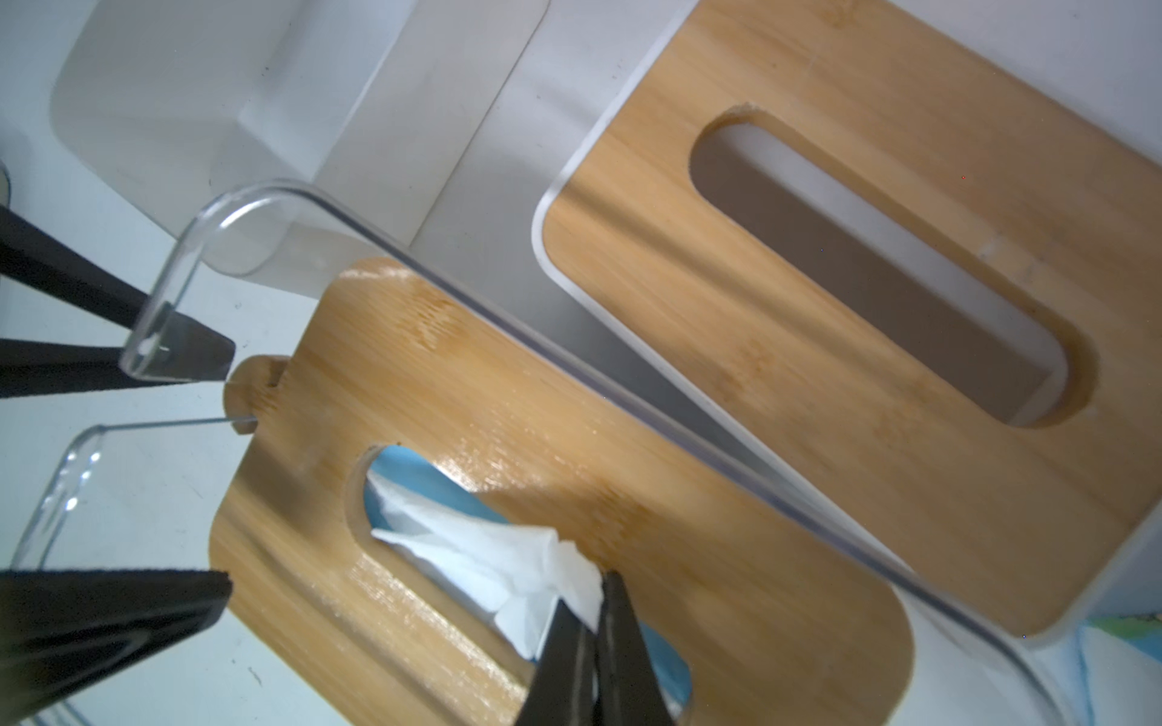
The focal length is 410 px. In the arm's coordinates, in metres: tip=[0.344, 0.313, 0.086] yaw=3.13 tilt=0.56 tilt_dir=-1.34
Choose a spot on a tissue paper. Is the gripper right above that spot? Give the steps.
Tissue paper: pixel (503, 559)
Spot straight below the gripper: (598, 554)
Gap right in the image: about -0.020 m
Gap up in the image: about 0.006 m
Image right, in the arm's axes = (cos(yaw), sin(yaw)) = (cos(3.13), sin(3.13)) = (-1.000, 0.012)
Image up, in the arm's axes = (-sin(yaw), cos(yaw)) = (-0.012, -1.000)
Move = gap right * image right + gap up * image up = -0.020 * (-1.000, 0.012) + 0.006 * (-0.012, -1.000) = (0.020, -0.006) m
New position = tip + move = (0.344, 0.313) + (0.020, -0.006) = (0.364, 0.307) m
Length of the move = sqrt(0.020^2 + (-0.006)^2) = 0.021 m
Lined up (within 0.02 m)? 0.021 >= 0.02, so no
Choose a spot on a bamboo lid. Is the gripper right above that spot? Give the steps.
Bamboo lid: pixel (440, 353)
Spot straight below the gripper: (598, 554)
Gap right in the image: about -0.042 m
Gap up in the image: about 0.054 m
Image right, in the arm's axes = (cos(yaw), sin(yaw)) = (cos(3.13), sin(3.13)) = (-1.000, 0.012)
Image up, in the arm's axes = (-sin(yaw), cos(yaw)) = (-0.012, -1.000)
Move = gap right * image right + gap up * image up = -0.042 * (-1.000, 0.012) + 0.054 * (-0.012, -1.000) = (0.041, -0.055) m
New position = tip + move = (0.344, 0.313) + (0.041, -0.055) = (0.385, 0.258) m
Length of the move = sqrt(0.041^2 + (-0.055)^2) = 0.069 m
Lined up (within 0.02 m)? 0.069 >= 0.02, so no
